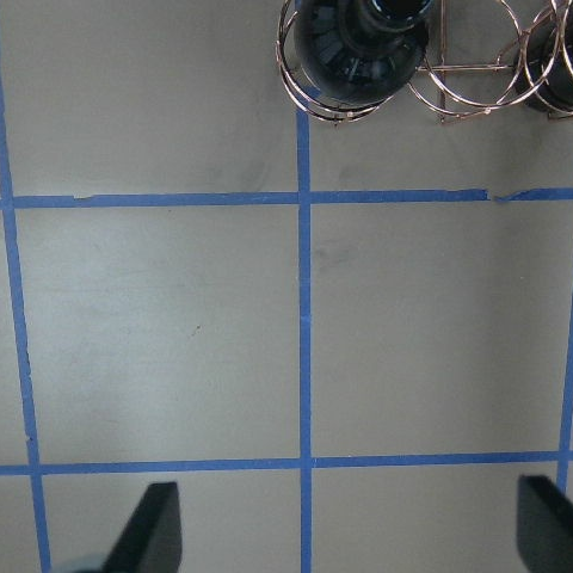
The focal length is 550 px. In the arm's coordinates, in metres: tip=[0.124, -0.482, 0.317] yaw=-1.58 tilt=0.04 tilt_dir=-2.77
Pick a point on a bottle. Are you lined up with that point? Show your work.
Bottle: at (361, 48)
Spot straight below the gripper: (312, 305)
Offset right in the image ≈ 0.020 m
Offset up in the image ≈ 0.157 m
Image right, in the arm's axes = (cos(yaw), sin(yaw)) = (cos(-1.58), sin(-1.58)) = (-0.009, -1.000)
Image up, in the arm's axes = (-sin(yaw), cos(yaw)) = (1.000, -0.009)
Move = offset right × image right + offset up × image up = 0.020 × (-0.009, -1.000) + 0.157 × (1.000, -0.009) = (0.157, -0.021) m
Goal = tip + move = (0.124, -0.482) + (0.157, -0.021) = (0.281, -0.503) m
Length of the move = √(0.157² + (-0.021)²) = 0.158 m
Lined up (within 0.02 m)? 0.158 ≥ 0.02, so no
